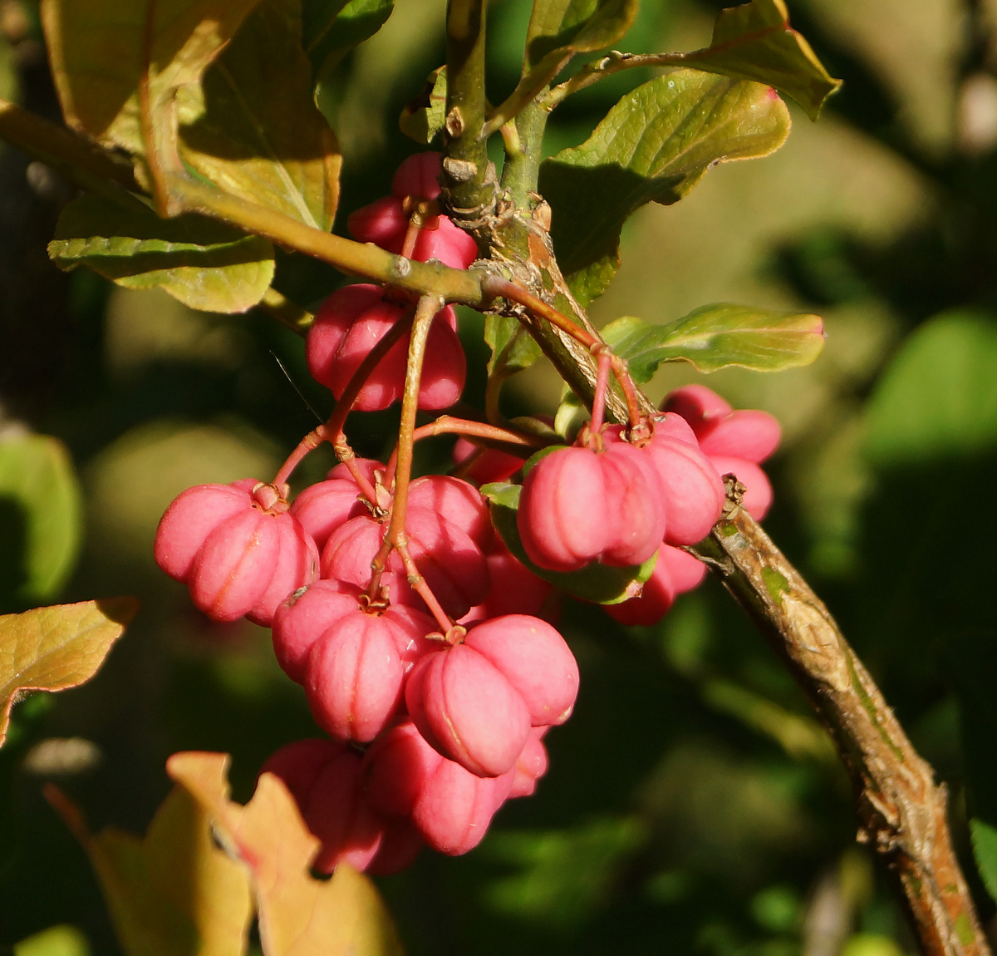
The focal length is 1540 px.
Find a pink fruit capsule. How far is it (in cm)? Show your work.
Pixel: (468, 710)
Opposite edges: (422, 658), (514, 765)
Span in the image = √((514 - 422)² + (765 - 658)²) = 141 px
Physical span ≈ 1.1 cm
Distance from the camera = focal length × physical span / span in the image = 1540 × 1.1 / 141 = 12.0 cm
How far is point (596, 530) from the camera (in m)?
0.112
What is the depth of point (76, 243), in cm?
12.2
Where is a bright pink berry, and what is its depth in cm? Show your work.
Pixel: (363, 332)
Opposite edges: (311, 327), (463, 377)
Span in the image = √((463 - 311)² + (377 - 327)²) = 160 px
Physical span ≈ 1.3 cm
Distance from the camera = focal length × physical span / span in the image = 1540 × 1.3 / 160 = 12.5 cm
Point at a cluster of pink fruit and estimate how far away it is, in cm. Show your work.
Pixel: (444, 588)
Opposite edges: (319, 867), (473, 248)
Span in the image = √((473 - 319)² + (867 - 248)²) = 638 px
Physical span ≈ 5.2 cm
Distance from the camera = focal length × physical span / span in the image = 1540 × 5.2 / 638 = 12.6 cm
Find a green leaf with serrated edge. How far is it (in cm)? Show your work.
Pixel: (651, 162)
Opposite edges: (553, 238), (758, 84)
Span in the image = √((758 - 553)² + (238 - 84)²) = 256 px
Physical span ≈ 2.3 cm
Distance from the camera = focal length × physical span / span in the image = 1540 × 2.3 / 256 = 13.8 cm
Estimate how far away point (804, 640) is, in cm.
13.1
